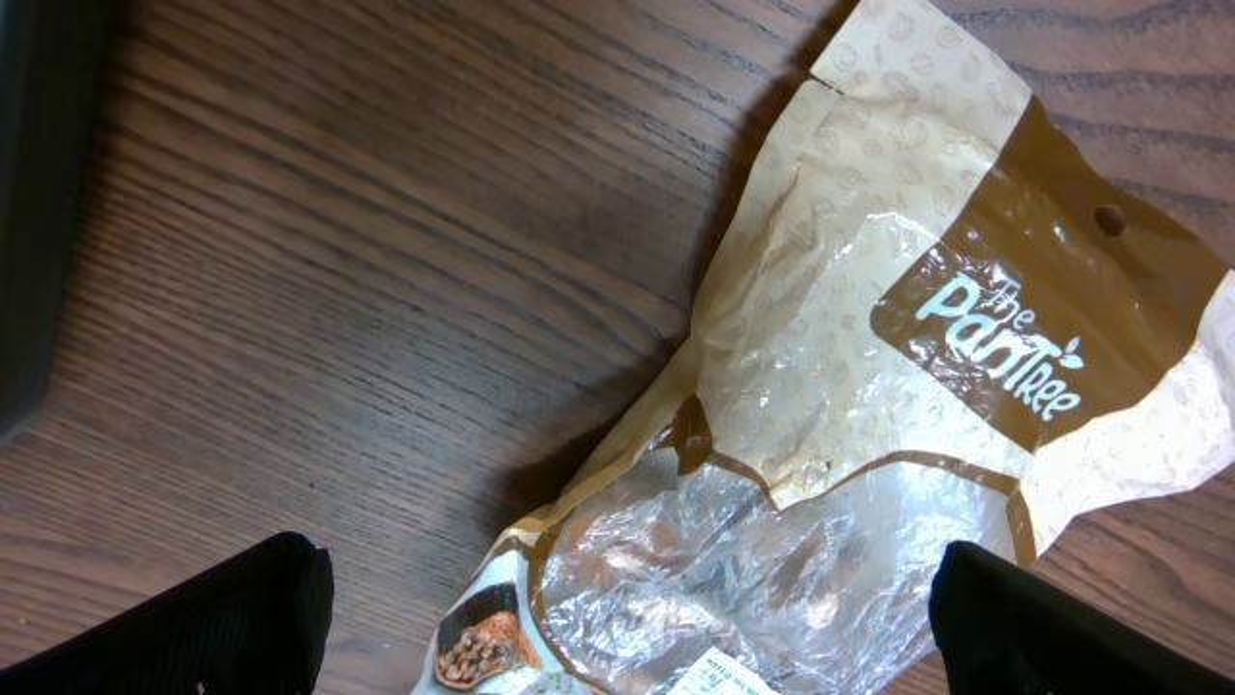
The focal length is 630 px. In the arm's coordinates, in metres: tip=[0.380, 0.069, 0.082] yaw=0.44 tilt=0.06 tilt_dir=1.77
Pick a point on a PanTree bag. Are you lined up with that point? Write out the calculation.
PanTree bag: pixel (946, 379)
Where the gripper would land: (612, 347)
Offset right in the image ≈ 0.078 m
Offset up in the image ≈ 0.005 m, after correcting for the viewing angle (in raw pixels, the point is below the landing spot)
Image right, in the arm's axes = (cos(yaw), sin(yaw)) = (cos(0.44), sin(0.44)) = (0.905, 0.426)
Image up, in the arm's axes = (-sin(yaw), cos(yaw)) = (-0.426, 0.905)
Move = offset right × image right + offset up × image up = 0.078 × (0.905, 0.426) + 0.005 × (-0.426, 0.905) = (0.068, 0.038) m
New position = tip + move = (0.380, 0.069) + (0.068, 0.038) = (0.448, 0.107) m
Distance to move = √(0.068² + 0.038²) = 0.078 m
Lined up (within 0.02 m)? 0.078 ≥ 0.02, so no
